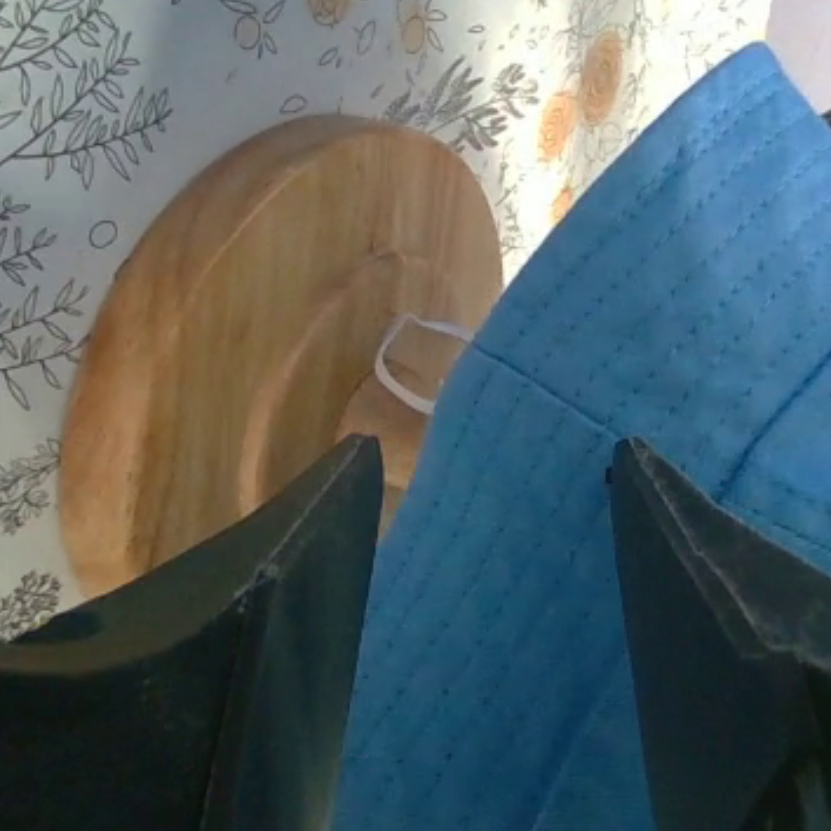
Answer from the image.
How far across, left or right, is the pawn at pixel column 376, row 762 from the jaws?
This image doesn't seem to have a pawn in it.
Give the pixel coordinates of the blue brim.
column 815, row 463
